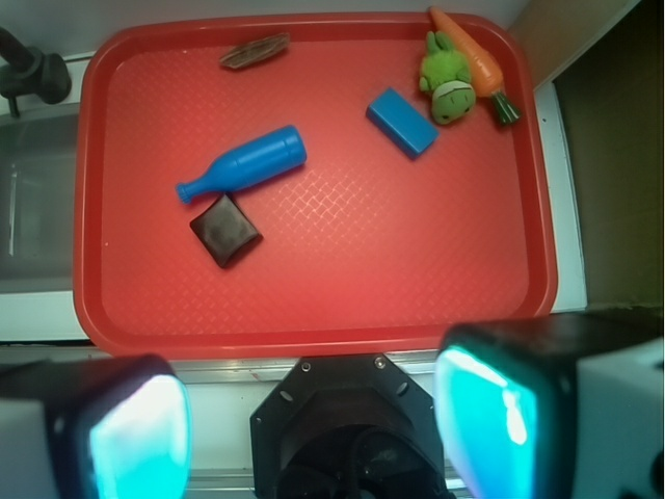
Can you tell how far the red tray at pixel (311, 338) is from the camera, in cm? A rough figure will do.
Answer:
28 cm, roughly.
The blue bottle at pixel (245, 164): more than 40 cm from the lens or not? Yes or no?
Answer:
no
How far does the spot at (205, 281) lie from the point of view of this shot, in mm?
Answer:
Approximately 292 mm.
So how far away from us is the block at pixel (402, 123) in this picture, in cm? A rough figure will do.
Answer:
29 cm.
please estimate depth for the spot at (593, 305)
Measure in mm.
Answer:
It's about 301 mm away.
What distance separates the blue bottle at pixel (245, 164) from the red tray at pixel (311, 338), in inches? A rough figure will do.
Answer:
It comes to 6 in.
